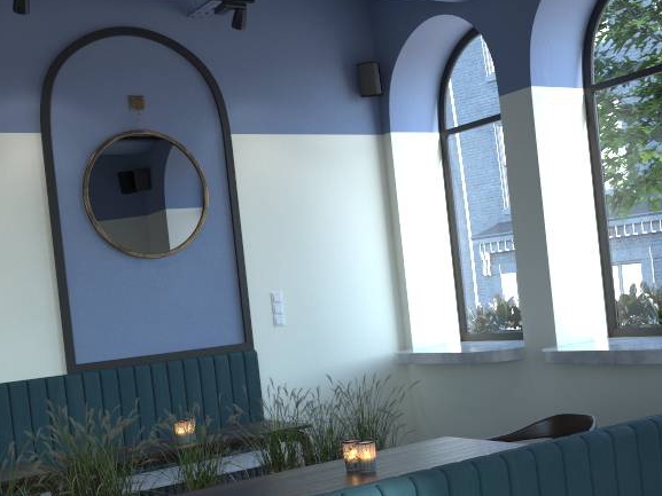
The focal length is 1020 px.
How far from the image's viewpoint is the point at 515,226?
6.71 m

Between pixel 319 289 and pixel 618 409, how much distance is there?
8.19ft

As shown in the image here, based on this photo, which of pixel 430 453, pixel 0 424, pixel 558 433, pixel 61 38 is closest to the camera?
pixel 430 453

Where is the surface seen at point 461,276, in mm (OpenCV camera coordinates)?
(1039, 227, 8032)

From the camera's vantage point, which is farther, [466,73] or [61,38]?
[466,73]

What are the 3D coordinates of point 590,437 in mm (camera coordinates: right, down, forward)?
(811, 592, 3104)

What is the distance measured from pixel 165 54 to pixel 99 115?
66cm

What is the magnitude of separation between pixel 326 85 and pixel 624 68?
91.0 inches

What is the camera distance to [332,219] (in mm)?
7677

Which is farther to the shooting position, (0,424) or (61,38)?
(61,38)

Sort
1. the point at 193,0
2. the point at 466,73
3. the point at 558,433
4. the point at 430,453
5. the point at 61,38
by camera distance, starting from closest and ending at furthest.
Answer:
the point at 430,453 → the point at 558,433 → the point at 61,38 → the point at 193,0 → the point at 466,73

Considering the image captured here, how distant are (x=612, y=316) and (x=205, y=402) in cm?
279

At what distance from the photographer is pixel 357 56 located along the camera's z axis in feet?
26.0

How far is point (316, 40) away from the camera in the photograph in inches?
305

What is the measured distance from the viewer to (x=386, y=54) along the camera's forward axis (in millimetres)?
7874

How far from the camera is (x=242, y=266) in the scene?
285 inches

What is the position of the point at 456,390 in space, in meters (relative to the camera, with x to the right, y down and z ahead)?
(0.92, 1.04, 7.37)

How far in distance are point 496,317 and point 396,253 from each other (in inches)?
36.4

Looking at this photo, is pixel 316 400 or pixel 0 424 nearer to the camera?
pixel 0 424

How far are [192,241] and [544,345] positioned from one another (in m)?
2.49

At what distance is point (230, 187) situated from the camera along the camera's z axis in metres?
7.25

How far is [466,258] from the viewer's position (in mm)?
7967

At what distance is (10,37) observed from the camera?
661cm
